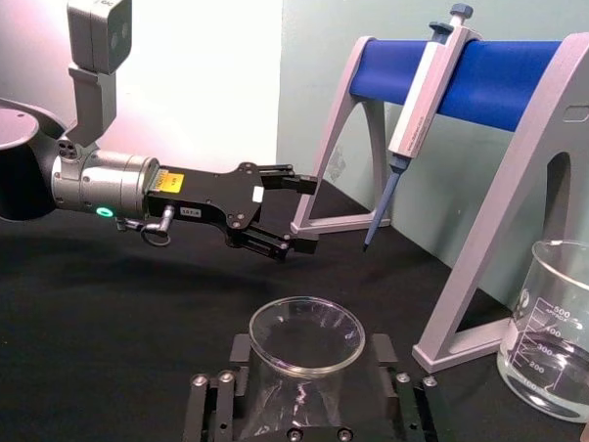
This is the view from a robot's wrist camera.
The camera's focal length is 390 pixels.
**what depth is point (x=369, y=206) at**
Around 68.5 cm.

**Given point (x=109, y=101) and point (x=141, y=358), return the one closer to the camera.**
Point (x=109, y=101) is the nearer one.

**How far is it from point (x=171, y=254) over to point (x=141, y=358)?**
About 17.9 cm apart.

